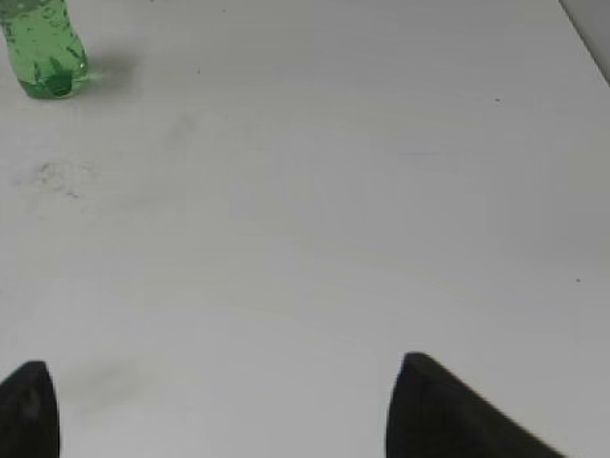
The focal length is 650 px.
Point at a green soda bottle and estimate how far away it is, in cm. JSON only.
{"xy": [48, 57], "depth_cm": 51.1}
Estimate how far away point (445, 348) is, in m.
0.382
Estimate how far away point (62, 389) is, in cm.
38.1
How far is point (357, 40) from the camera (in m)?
0.556
